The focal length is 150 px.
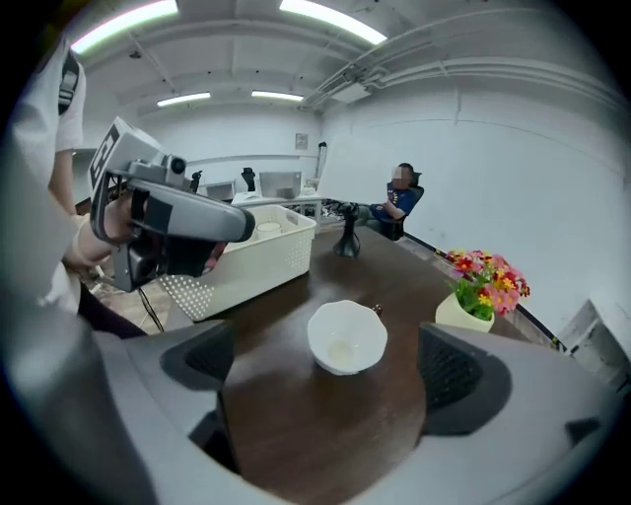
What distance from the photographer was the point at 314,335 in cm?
17.9

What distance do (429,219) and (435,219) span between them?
10.4 cm

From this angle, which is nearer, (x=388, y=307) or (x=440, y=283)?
(x=388, y=307)

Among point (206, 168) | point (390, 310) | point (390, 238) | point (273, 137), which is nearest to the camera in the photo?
point (390, 310)

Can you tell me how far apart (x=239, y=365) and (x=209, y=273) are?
0.538 ft

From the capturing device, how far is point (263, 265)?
0.960 feet

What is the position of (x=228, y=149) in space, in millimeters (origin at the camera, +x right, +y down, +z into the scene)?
(-2795, -2988, 3415)

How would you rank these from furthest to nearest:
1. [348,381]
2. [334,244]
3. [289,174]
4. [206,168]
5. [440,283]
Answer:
1. [206,168]
2. [289,174]
3. [334,244]
4. [440,283]
5. [348,381]

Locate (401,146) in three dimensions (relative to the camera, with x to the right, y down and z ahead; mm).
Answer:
(1453, -1935, 2219)

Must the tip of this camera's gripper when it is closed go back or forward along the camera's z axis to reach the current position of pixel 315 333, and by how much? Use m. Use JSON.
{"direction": "forward", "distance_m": 0.078}

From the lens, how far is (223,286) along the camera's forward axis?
0.246 meters

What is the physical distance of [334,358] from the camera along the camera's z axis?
0.206 metres

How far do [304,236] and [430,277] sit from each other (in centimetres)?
41.6

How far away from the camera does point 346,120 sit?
3246 mm

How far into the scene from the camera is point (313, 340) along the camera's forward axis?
170 millimetres

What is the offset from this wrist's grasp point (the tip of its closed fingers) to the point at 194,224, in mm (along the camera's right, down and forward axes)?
(-76, -70, -29)

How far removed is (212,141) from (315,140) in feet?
10.773

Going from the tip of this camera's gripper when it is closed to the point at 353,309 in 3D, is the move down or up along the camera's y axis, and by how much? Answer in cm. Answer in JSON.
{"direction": "down", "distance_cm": 3.8}

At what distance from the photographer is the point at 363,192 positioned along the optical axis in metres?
0.341

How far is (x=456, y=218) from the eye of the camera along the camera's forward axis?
1731 millimetres

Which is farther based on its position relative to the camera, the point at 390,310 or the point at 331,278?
the point at 331,278

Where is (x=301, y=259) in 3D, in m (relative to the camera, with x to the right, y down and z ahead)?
(-0.055, 0.023, 0.364)

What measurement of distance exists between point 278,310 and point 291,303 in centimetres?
3.3

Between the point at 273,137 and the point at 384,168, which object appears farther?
the point at 273,137

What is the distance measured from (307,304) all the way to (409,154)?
302.3 centimetres

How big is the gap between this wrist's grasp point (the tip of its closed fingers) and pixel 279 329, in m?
0.199

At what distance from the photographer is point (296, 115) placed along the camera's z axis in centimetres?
376.7
